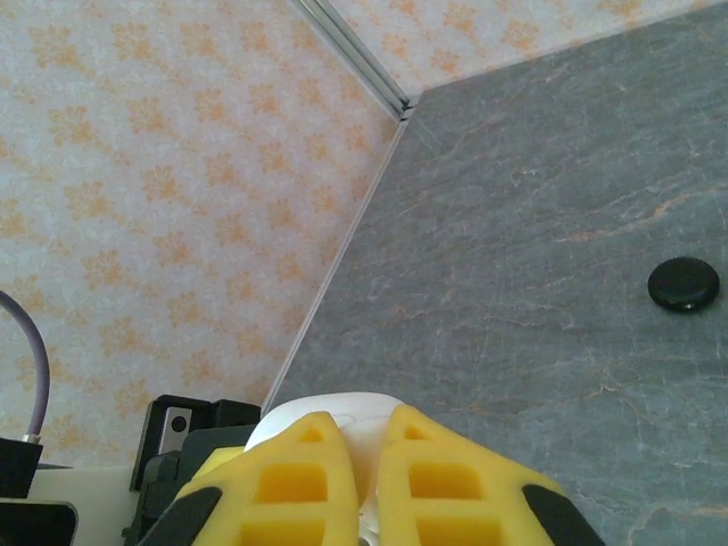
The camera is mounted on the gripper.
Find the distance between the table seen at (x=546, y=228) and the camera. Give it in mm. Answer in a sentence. The estimated depth of the table seen at (x=546, y=228) from the camera is 501 mm.
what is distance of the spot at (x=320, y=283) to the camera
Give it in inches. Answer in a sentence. The distance between the lens and the spot at (x=320, y=283) is 32.7 in.
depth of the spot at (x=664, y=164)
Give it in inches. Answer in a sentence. From the lens, the spot at (x=664, y=164) is about 17.5 in away.
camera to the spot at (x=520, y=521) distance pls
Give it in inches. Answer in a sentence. The z-distance from the camera to the spot at (x=520, y=521) is 2.2 in.
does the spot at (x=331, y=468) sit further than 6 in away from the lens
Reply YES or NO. NO
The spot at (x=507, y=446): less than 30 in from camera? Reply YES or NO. YES
